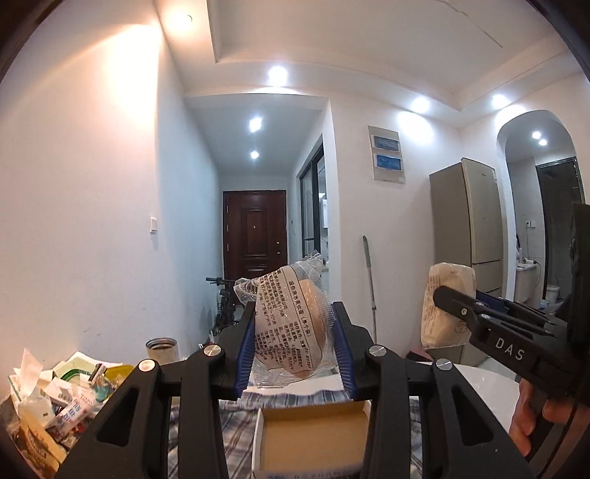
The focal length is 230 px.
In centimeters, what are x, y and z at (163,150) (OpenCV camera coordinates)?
(-90.0, -67.6, 126.8)

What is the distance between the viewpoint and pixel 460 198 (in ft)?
4.663

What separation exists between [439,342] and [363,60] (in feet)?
6.632

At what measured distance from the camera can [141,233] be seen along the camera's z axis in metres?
1.055

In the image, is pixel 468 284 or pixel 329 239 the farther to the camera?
pixel 329 239

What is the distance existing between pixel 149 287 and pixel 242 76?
168.3 centimetres

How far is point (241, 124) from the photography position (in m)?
2.195

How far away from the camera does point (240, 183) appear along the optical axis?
4.164m

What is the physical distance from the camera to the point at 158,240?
128.6 cm

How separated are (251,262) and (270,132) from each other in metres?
2.469

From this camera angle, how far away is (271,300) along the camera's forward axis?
4.24 inches

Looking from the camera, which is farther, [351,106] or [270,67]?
[351,106]

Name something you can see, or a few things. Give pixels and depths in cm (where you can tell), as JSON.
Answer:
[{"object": "packet", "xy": [442, 313], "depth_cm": 14.9}, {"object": "paper cup", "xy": [161, 350], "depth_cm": 41.2}, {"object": "clear wrapped bun", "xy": [291, 325]}]

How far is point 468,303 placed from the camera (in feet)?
0.396

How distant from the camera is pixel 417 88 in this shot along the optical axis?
1457mm

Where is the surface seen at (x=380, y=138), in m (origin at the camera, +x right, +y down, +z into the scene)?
(0.746, -0.956, 1.699)

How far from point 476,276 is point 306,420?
164.1 centimetres

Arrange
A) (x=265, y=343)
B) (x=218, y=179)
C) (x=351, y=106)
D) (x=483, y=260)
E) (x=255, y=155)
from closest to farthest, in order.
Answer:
(x=265, y=343) → (x=483, y=260) → (x=351, y=106) → (x=255, y=155) → (x=218, y=179)
